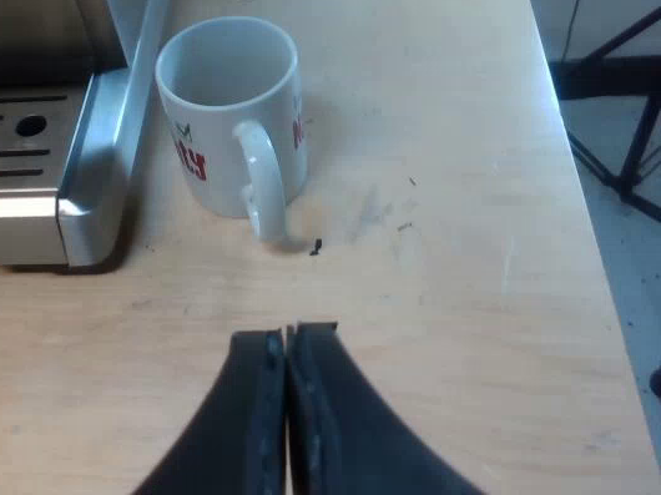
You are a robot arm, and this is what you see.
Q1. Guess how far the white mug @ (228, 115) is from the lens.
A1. Maybe 41.1 cm.

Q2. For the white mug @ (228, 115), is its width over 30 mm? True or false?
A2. true

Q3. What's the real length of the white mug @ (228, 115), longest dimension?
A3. Estimated 12.1 cm.

